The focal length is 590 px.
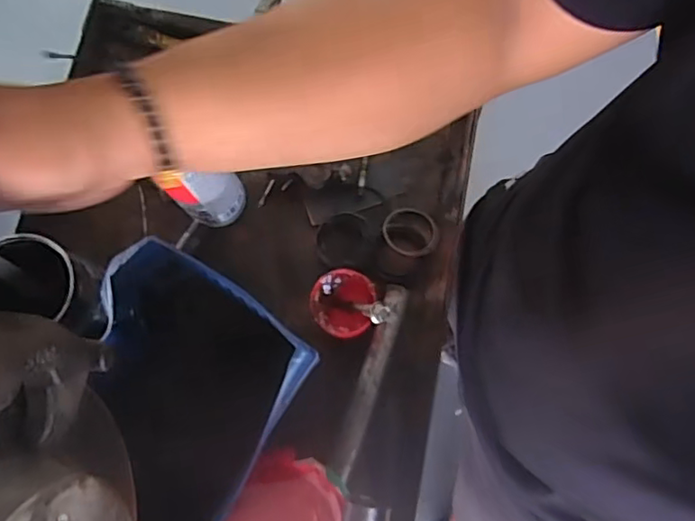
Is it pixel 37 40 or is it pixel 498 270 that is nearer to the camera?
pixel 498 270

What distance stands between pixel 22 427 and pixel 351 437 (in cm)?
37.6

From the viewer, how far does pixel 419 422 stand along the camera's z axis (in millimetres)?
585

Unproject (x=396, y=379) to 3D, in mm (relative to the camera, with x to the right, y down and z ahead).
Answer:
(49, 117, 583)

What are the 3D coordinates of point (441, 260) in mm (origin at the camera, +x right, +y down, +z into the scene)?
(101, 1, 626)

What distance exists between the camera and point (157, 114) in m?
0.274

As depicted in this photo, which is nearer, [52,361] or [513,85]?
[52,361]

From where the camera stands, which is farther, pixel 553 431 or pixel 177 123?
pixel 553 431

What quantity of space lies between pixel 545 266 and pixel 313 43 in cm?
21.3

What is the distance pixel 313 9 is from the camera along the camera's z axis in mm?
315

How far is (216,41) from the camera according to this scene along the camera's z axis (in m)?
0.298

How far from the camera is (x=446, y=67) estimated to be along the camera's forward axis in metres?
0.331

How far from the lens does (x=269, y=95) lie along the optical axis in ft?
0.985

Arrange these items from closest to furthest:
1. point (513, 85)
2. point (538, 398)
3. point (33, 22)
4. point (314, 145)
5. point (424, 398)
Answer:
point (314, 145), point (513, 85), point (538, 398), point (424, 398), point (33, 22)

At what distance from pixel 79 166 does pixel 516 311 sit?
0.980 ft

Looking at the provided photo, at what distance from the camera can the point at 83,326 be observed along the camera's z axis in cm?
57.0

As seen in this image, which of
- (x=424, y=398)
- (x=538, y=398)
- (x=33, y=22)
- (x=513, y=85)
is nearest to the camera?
(x=513, y=85)

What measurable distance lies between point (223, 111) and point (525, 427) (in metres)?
0.326

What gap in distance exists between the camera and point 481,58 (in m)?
0.336

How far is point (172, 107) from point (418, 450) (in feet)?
1.406

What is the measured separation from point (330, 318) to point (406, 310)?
0.256 feet

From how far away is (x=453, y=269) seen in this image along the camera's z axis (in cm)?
62.2

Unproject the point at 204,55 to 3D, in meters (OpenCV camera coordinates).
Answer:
(-0.069, -0.099, 0.291)
